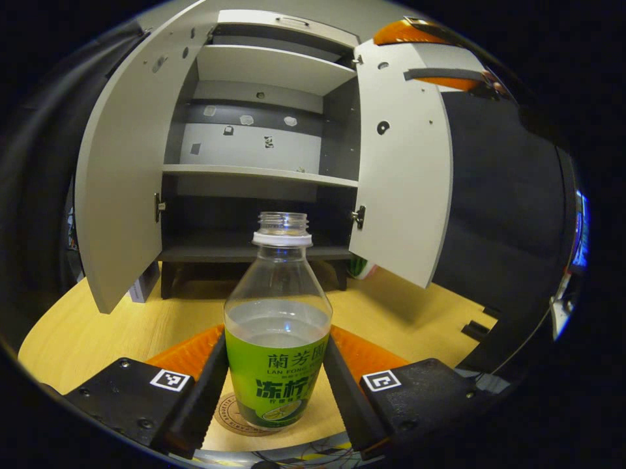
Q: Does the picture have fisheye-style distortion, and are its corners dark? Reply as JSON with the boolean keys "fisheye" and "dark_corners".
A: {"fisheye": true, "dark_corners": true}
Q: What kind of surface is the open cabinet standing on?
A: A light wood-look tabletop
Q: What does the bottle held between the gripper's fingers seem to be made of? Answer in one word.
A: Plastic
Q: From the white cabinet @ x=252, y=172, how far is point x=380, y=204?
A: Best guess: 27.8 cm.
Q: Depth of the white cabinet @ x=252, y=172 minus depth of point x=110, y=189?
A: Looks like 24.3 cm.
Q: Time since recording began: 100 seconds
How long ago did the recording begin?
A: 100 seconds ago
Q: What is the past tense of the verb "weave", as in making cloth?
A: Wove
